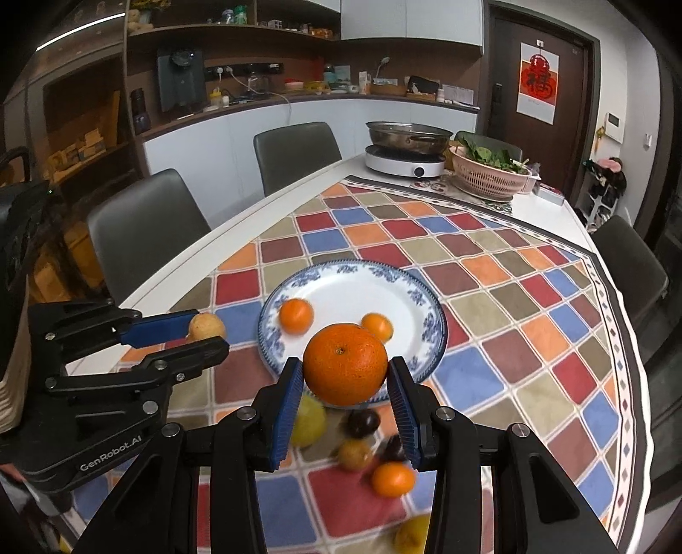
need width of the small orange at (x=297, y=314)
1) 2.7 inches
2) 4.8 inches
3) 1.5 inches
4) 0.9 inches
3) 1.5 inches
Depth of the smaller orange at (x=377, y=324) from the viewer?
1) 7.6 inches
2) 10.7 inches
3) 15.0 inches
2) 10.7 inches
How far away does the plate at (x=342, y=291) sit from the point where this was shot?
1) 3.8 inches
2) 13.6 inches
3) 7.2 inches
2) 13.6 inches
